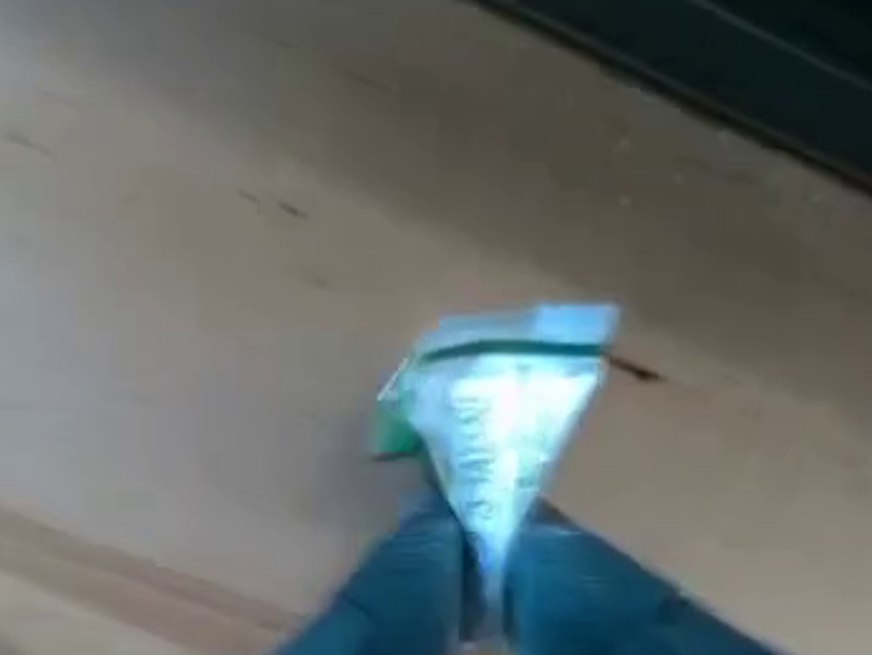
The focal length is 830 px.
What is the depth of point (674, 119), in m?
0.092
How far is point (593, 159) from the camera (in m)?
0.094
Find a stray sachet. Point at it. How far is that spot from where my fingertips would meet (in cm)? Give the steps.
Where the fingertips would meet: pixel (489, 525), depth ~ 10.9 cm
Stray sachet: pixel (490, 389), depth ~ 9.6 cm
Forward = object depth - fingertip depth = 9.6 - 10.9 = -1.3 cm
Right of the fingertips ~ -0.1 cm
Down from the fingertips ~ -1.8 cm
Total distance = sqrt(forward**2 + right**2 + down**2) = sqrt((-1.3)**2 + (-0.1)**2 + (-1.8)**2) = 2.2 cm
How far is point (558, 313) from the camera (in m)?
0.100
